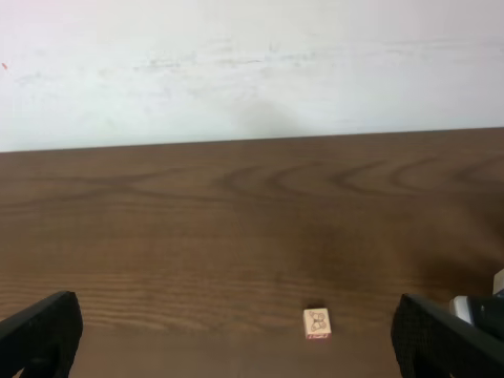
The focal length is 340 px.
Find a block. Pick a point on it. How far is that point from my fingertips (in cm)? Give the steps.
Where the fingertips would meet: at (230, 309), depth ≈ 9.5 cm
Block: at (316, 315), depth ≈ 43.6 cm
Forward = object depth - fingertip depth = 43.6 - 9.5 = 34.1 cm
Right of the fingertips ≈ 10.7 cm
Down from the fingertips ≈ 12.9 cm
Distance = √(forward² + right² + down²) = √(34.1² + 10.7² + 12.9²) = 38.0 cm
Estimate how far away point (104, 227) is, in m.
0.59
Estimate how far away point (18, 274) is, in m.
0.56
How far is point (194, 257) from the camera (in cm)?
53.6
